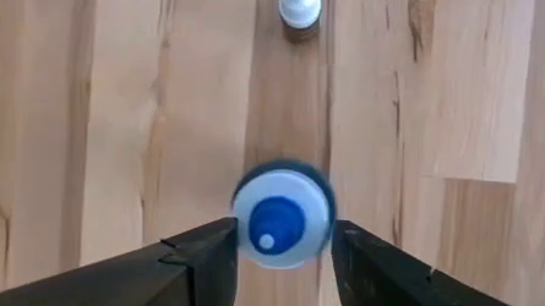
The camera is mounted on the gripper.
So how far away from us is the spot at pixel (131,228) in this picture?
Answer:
0.211 metres
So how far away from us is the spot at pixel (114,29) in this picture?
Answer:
0.215 metres
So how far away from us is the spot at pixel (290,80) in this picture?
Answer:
0.204 metres
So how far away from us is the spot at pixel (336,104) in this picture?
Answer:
0.201 metres
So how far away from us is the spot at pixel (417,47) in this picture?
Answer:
0.198 metres
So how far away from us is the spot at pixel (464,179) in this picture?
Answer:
0.194 metres
